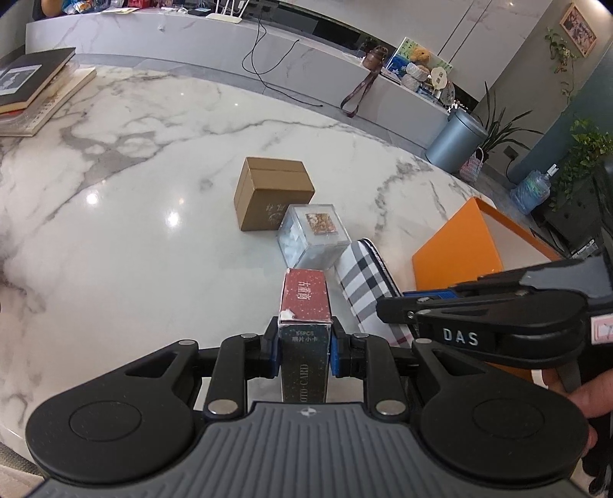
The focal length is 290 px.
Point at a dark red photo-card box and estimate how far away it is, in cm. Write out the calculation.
Position in the image: (306, 303)
Opposite edges: (279, 334), (329, 337)
Span in pixels = √((329 − 279)² + (337 − 334)²) = 50 px
Actual span ≈ 2.1 cm
Depth = focal length × actual span / span in pixels = 290 × 2.1 / 50 = 12.2 cm
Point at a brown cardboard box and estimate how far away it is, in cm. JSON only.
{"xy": [271, 193], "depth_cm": 23.9}
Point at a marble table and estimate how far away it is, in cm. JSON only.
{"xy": [133, 238], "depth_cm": 22.2}
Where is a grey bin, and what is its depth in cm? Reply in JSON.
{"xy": [456, 141], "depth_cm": 146.6}
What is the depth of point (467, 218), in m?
0.267
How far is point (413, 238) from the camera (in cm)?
37.8
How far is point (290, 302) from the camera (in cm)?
12.9
